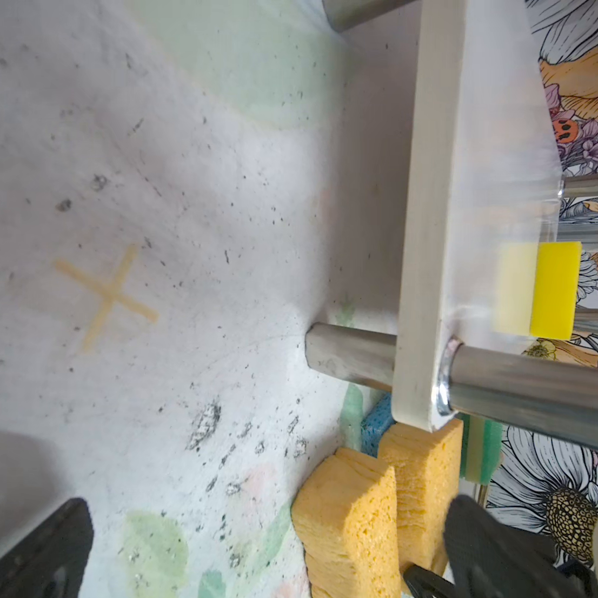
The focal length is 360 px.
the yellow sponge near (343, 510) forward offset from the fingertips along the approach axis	5.4 centimeters
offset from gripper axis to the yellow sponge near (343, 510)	3.5 centimeters to the right; 6.9 centimeters down
